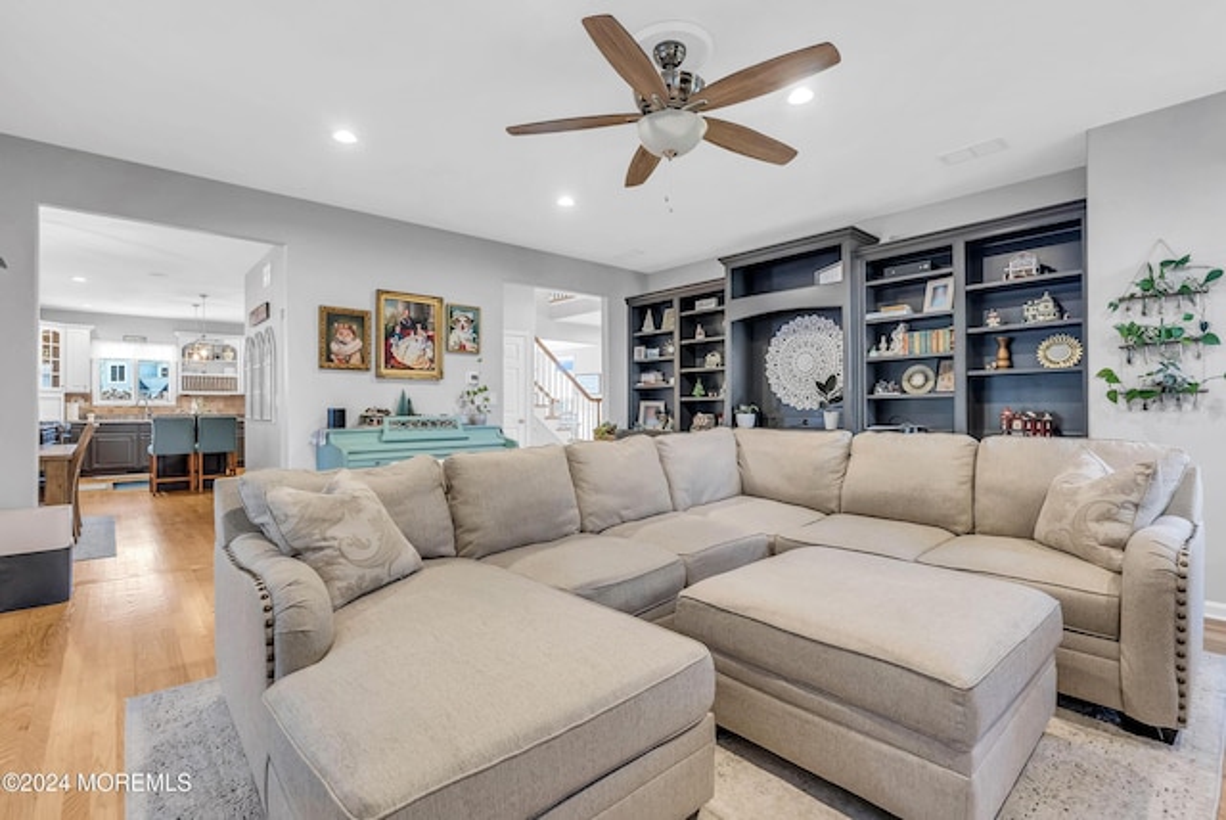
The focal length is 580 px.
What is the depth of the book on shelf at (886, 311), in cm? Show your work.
Edge pixels: (865, 315), (912, 310)
Actual span ≈ 38.6 cm
Span in the image = √((912 - 865)² + (315 - 310)²) = 47 px
Distance = focal length · actual span / span in the image = 580 · 38.6 / 47 = 476.3 cm
